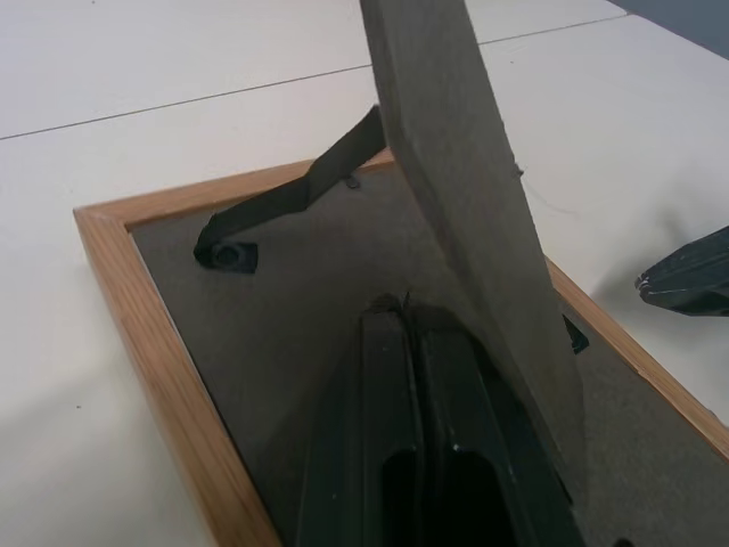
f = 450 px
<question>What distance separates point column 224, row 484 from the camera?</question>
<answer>About 8.6cm.</answer>
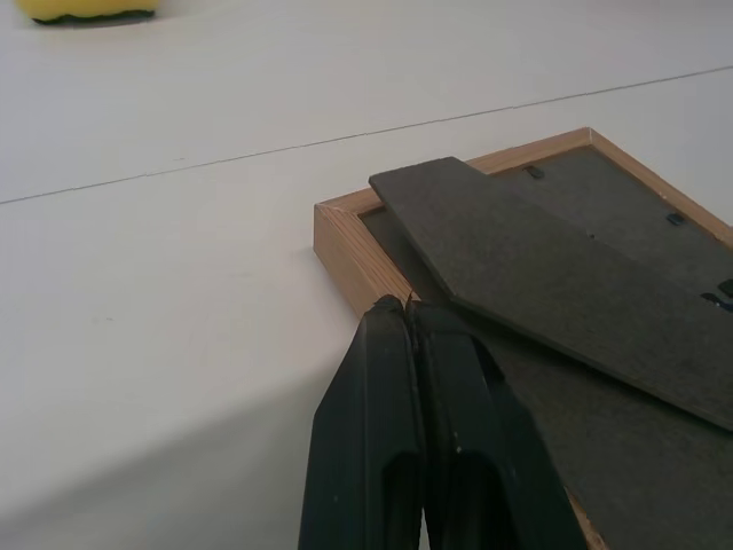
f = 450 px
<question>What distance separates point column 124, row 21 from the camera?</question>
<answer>About 26.3cm.</answer>
